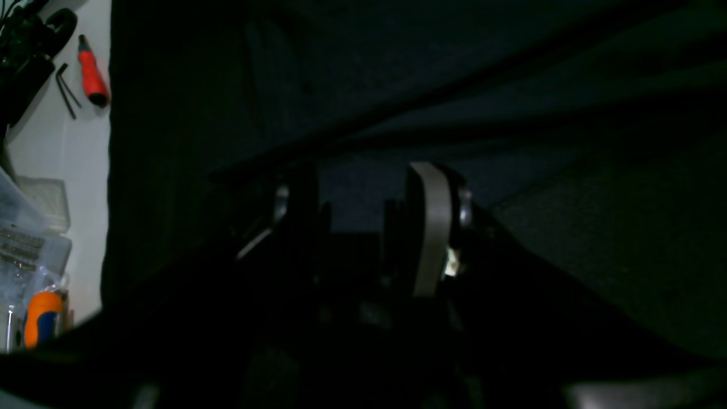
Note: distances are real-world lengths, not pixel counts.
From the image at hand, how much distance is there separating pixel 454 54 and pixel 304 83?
0.116 metres

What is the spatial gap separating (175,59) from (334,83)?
18.0cm

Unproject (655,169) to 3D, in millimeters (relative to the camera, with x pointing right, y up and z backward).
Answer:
(154, 21, -164)

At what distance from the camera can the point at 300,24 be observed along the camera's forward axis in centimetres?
26.5

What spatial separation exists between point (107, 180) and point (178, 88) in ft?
0.350

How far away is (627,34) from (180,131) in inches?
13.31

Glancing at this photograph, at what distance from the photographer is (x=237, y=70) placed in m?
0.271

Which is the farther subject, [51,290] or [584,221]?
[51,290]

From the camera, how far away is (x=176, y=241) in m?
0.239

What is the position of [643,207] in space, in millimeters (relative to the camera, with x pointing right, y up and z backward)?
(145, 0, -162)

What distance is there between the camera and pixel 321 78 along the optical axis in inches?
9.54

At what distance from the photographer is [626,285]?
15.5 centimetres

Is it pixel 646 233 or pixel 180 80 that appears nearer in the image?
pixel 646 233

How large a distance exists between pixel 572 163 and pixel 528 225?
0.148ft

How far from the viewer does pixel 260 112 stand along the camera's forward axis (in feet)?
0.819

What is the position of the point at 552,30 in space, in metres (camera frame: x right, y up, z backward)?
(0.117, 0.113, -0.195)

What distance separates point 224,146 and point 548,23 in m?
0.249

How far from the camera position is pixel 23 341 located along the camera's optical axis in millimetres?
227

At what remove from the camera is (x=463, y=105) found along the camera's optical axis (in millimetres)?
204

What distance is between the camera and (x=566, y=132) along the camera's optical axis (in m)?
0.184

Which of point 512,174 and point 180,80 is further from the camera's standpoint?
point 180,80
